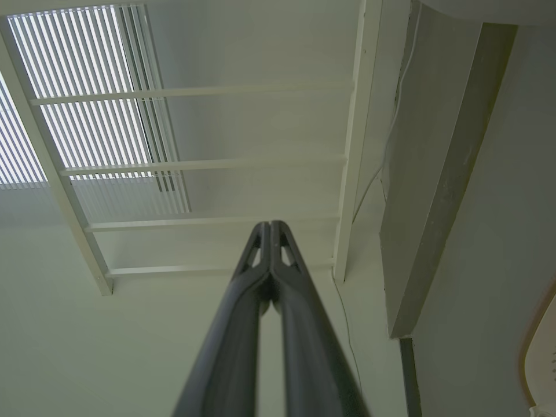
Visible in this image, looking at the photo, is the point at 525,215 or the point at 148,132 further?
the point at 148,132

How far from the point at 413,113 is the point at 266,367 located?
90.3 centimetres

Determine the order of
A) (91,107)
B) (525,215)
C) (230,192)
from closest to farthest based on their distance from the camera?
(525,215)
(91,107)
(230,192)

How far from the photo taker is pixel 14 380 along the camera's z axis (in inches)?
35.66

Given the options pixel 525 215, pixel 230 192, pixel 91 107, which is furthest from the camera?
pixel 230 192

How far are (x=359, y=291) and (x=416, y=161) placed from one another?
494 mm

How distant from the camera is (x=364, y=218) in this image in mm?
1085

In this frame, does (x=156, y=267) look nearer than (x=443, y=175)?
No

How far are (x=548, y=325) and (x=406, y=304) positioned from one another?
568 mm

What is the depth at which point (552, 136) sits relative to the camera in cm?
48.1

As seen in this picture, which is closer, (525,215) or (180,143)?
(525,215)

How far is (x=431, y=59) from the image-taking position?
0.69 metres

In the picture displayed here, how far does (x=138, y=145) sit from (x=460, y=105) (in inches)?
34.11

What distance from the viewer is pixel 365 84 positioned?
689 mm

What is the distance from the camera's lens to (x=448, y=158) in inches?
25.91

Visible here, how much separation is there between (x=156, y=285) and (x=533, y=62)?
116.2 cm

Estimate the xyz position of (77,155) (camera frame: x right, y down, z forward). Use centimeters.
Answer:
(-64.2, -17.0, 86.5)

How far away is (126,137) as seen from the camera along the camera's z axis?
0.85 metres

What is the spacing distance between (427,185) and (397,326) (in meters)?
0.52

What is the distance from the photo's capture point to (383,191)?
3.384 feet

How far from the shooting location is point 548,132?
1.600ft

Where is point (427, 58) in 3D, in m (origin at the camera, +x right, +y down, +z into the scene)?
(0.367, -0.371, 0.707)

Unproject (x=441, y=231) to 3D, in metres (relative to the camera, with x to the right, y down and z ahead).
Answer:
(0.429, 0.060, 0.765)
